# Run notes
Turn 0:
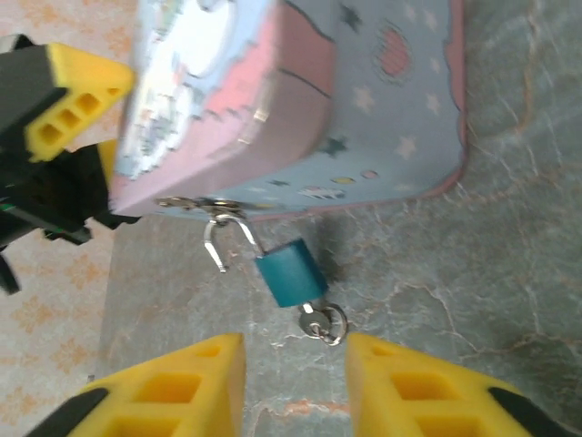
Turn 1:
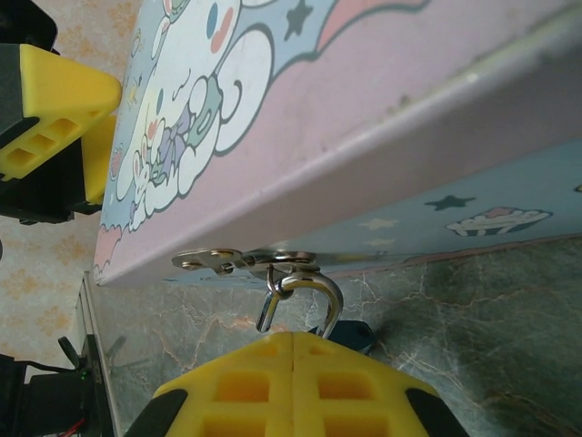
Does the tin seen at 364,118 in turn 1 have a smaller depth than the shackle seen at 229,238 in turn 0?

Yes.

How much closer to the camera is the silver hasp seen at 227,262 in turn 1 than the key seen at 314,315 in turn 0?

0.067 metres.

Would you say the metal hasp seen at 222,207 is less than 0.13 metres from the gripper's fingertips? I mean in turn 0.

Yes.

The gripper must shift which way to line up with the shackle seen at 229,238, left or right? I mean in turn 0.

Left.

